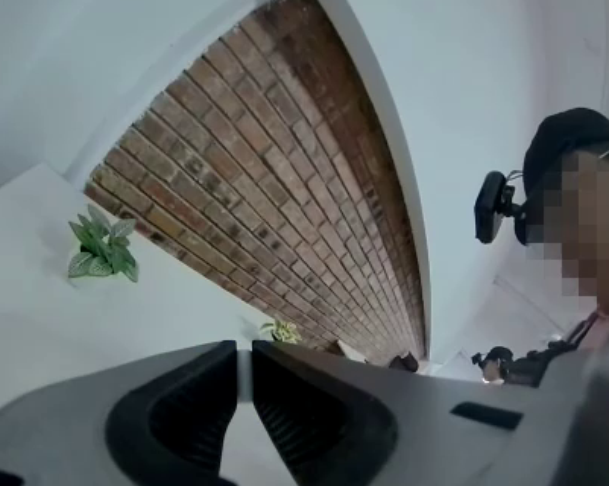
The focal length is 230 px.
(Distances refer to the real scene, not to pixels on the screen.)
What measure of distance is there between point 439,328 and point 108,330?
319.2cm

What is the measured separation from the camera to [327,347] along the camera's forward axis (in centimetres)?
153.3

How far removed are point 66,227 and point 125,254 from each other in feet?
0.397

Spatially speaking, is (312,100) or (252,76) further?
(312,100)

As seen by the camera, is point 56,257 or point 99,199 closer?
point 56,257

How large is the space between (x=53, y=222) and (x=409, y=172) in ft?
3.050

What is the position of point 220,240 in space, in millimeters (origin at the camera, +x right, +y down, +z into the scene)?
(-257, -6, 677)

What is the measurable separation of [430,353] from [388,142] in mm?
3867

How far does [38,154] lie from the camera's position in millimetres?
185

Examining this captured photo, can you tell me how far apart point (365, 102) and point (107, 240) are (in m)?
0.782

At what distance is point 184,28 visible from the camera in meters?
0.222

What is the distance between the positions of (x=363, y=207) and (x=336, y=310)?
62.9 centimetres

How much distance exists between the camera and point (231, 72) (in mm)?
443

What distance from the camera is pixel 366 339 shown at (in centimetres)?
184.5

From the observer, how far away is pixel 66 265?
0.560ft

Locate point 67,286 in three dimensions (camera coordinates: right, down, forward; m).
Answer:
(-0.246, 0.052, 0.160)

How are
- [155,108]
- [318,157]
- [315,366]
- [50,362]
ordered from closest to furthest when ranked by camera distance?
1. [315,366]
2. [50,362]
3. [155,108]
4. [318,157]

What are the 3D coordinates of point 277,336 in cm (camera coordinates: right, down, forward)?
(-5.1, 19.6, 46.5)

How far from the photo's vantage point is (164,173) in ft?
1.587

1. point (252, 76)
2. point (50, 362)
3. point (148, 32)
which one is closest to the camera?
point (50, 362)

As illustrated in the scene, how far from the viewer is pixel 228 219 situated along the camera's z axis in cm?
65.1

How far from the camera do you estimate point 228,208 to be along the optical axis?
0.633 m
